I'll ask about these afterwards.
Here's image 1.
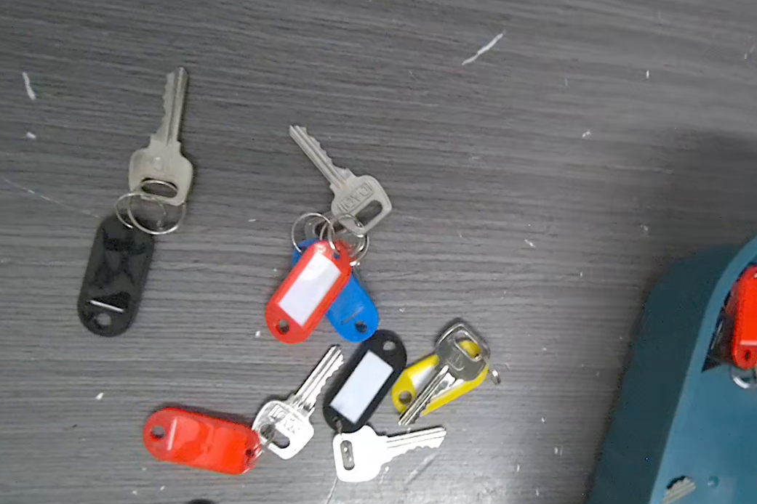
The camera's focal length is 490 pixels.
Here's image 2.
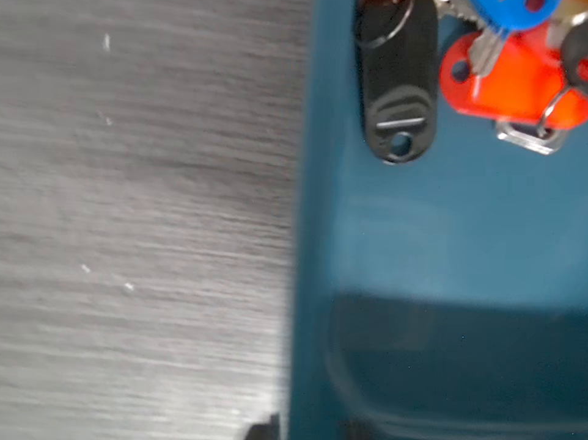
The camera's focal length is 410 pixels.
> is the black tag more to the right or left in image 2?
right
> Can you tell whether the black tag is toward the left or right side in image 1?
left
